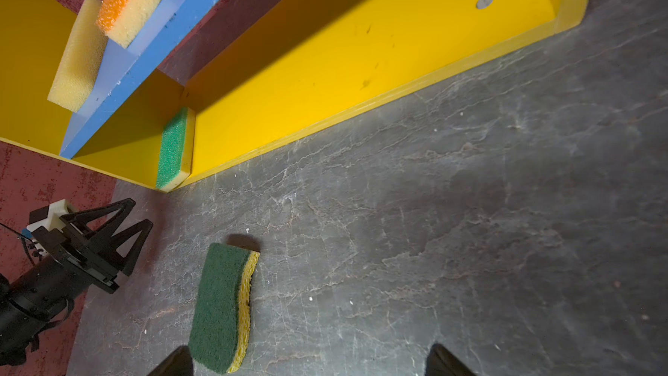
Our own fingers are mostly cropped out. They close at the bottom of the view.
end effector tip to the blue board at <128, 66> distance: 238 mm
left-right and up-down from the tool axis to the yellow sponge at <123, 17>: left by 139 mm / up by 130 mm
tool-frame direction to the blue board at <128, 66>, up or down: up
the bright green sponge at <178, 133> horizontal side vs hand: left
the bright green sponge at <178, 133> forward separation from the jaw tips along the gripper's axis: 346 mm
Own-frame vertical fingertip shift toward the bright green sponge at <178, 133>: up
